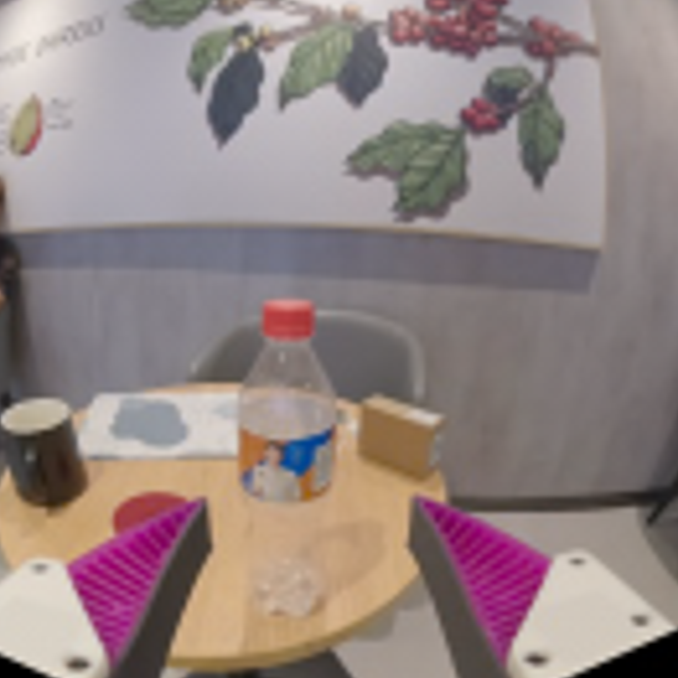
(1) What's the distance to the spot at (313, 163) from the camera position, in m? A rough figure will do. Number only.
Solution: 1.33
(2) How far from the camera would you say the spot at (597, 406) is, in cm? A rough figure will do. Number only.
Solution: 149
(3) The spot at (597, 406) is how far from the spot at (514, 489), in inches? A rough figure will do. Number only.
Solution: 18
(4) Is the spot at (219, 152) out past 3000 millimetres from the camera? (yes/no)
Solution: No
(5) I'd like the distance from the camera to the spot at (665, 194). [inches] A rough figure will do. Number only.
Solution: 49
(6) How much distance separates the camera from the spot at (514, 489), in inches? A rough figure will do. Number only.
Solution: 64
